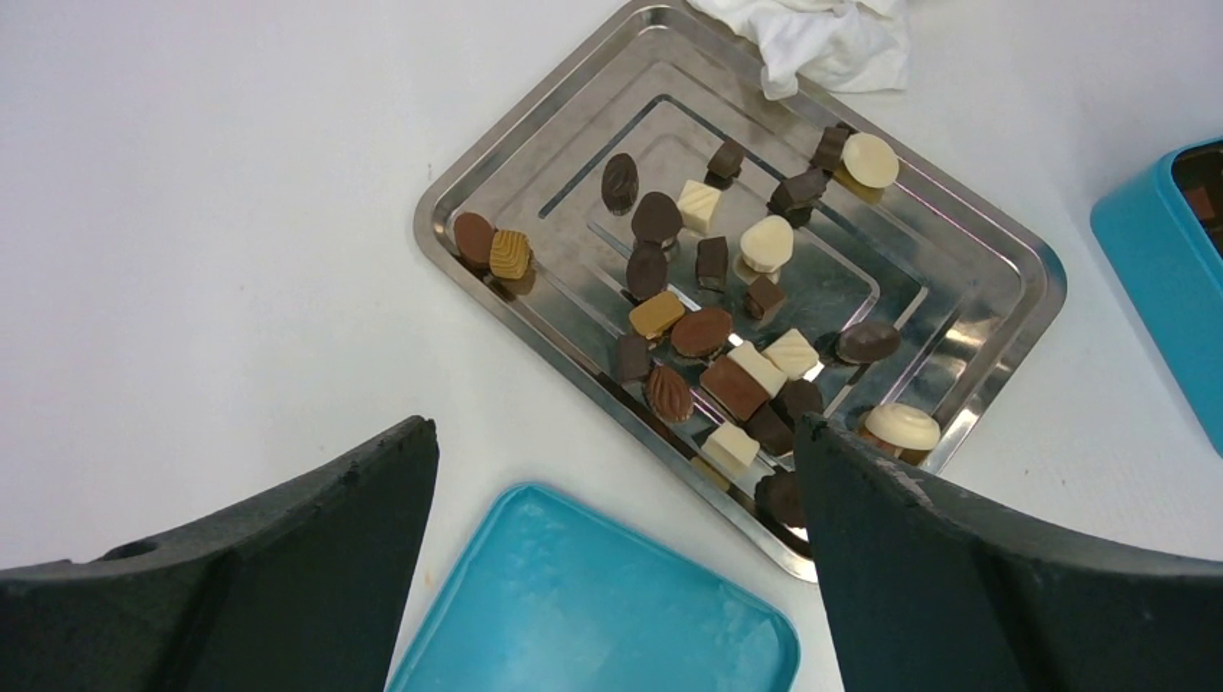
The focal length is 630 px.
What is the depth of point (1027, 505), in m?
0.349
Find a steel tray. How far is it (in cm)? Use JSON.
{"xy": [915, 258], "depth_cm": 39.1}
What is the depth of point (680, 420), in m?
0.360
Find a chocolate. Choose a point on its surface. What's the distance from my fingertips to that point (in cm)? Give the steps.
Where the fingertips would meet: pixel (613, 425), depth: about 14.9 cm
Chocolate: pixel (703, 330), depth: about 36.6 cm
Forward = object depth - fingertip depth = 36.6 - 14.9 = 21.7 cm
Right of the fingertips: about 5.0 cm
Down from the fingertips: about -2.8 cm
Total distance = sqrt(forward^2 + right^2 + down^2) = sqrt(21.7^2 + 5.0^2 + (-2.8)^2) = 22.4 cm
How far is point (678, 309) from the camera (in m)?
0.370
